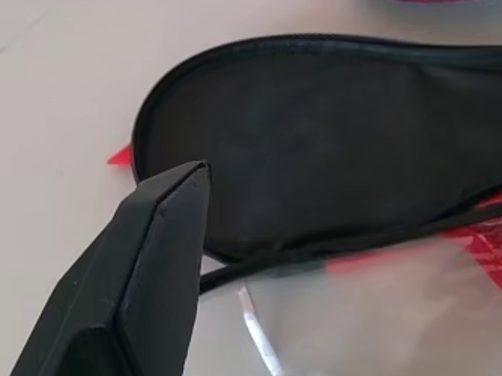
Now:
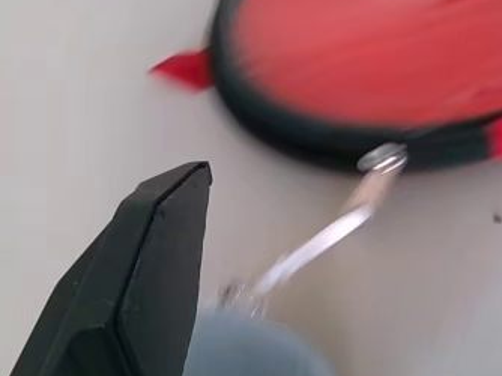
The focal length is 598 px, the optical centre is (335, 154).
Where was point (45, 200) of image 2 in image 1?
hidden
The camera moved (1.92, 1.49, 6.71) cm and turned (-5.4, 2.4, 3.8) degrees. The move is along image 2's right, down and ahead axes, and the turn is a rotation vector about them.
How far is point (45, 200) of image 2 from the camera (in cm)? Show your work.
Match in image 1: hidden, so can't triangulate
Depth by eye ≈ 23.6 cm
